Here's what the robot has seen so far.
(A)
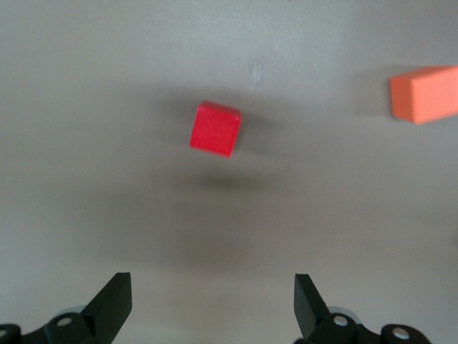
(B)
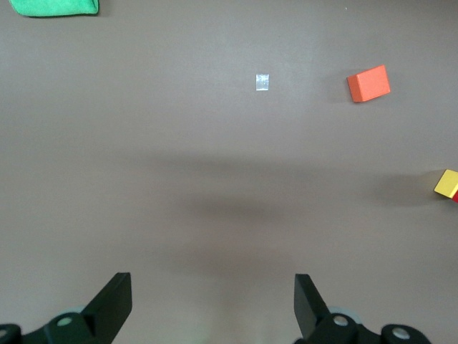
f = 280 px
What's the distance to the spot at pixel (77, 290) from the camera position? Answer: The spot at pixel (77, 290) has a depth from the camera of 27.1 inches.
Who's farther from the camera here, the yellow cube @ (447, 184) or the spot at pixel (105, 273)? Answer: Of the yellow cube @ (447, 184) and the spot at pixel (105, 273), the one sitting further away is the spot at pixel (105, 273).
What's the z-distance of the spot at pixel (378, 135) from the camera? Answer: The estimated depth of the spot at pixel (378, 135) from the camera is 21.6 inches.
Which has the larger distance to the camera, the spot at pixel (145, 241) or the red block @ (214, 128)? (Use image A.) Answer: Given the spot at pixel (145, 241) and the red block @ (214, 128), the farther one from the lens is the spot at pixel (145, 241).
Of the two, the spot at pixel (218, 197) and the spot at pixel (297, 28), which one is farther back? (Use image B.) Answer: Seen from the camera, of the spot at pixel (218, 197) and the spot at pixel (297, 28) the further one is the spot at pixel (218, 197).
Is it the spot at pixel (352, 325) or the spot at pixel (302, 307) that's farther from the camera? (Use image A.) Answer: Of the spot at pixel (352, 325) and the spot at pixel (302, 307), the one farther from the camera is the spot at pixel (302, 307).
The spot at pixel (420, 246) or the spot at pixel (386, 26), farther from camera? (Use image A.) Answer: Of the spot at pixel (420, 246) and the spot at pixel (386, 26), the camera is farther from the spot at pixel (420, 246).
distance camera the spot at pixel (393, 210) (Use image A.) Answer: The z-distance from the camera to the spot at pixel (393, 210) is 16.2 inches.
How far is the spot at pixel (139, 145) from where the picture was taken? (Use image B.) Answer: The camera sees the spot at pixel (139, 145) at a depth of 22.8 inches.
